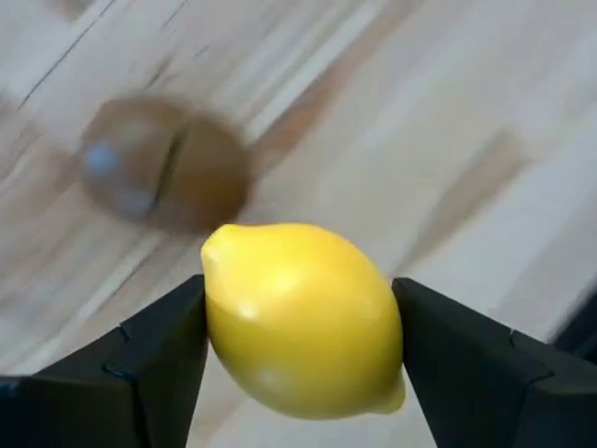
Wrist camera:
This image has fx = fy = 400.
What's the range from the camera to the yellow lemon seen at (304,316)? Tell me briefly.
The range from the camera to the yellow lemon seen at (304,316) is 3.3 in.
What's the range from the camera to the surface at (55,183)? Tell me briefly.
The range from the camera to the surface at (55,183) is 6.3 in.
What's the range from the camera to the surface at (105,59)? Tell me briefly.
The range from the camera to the surface at (105,59) is 6.3 in.
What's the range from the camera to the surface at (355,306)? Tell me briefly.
The range from the camera to the surface at (355,306) is 3.4 in.
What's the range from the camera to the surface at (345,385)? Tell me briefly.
The range from the camera to the surface at (345,385) is 3.4 in.
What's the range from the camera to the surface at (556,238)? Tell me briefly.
The range from the camera to the surface at (556,238) is 10.8 in.
